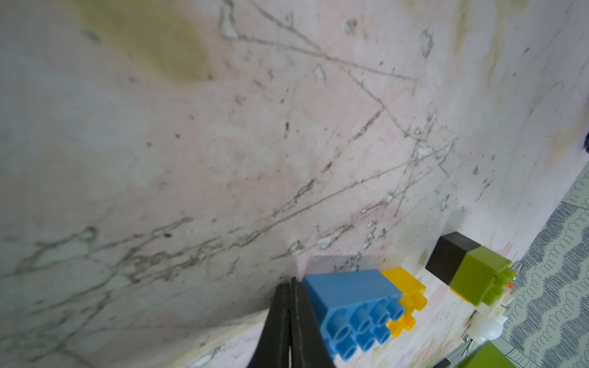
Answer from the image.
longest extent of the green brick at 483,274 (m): 0.041
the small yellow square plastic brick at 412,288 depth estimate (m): 0.132
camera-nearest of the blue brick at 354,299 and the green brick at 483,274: blue brick
